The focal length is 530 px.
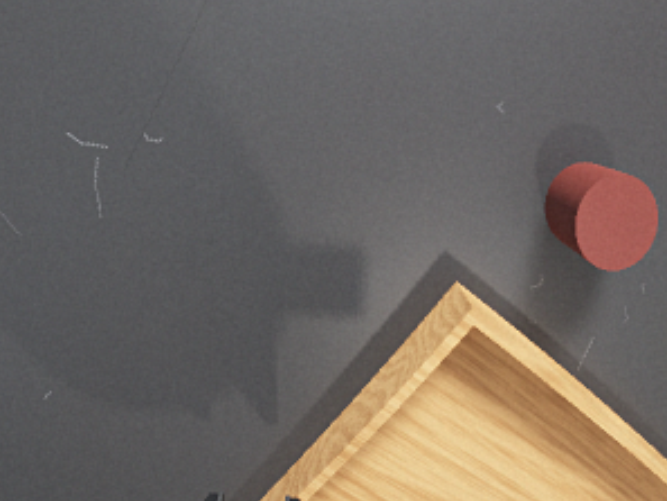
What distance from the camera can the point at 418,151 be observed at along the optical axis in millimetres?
135

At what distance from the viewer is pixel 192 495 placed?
6.59 inches

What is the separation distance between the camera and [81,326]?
0.15 metres

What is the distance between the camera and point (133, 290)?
0.479 feet

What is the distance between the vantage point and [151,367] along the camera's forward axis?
0.502 feet

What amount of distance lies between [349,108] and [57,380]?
126 millimetres

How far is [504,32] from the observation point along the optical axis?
126 mm

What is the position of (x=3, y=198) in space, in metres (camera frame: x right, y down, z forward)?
(-0.099, -0.018, 0.138)

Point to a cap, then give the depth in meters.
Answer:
[602, 214], 0.118 meters

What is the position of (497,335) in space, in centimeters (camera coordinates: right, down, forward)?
(4.2, 2.1, 12.8)

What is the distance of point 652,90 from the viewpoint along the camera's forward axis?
128 mm

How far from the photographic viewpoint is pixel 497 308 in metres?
0.15
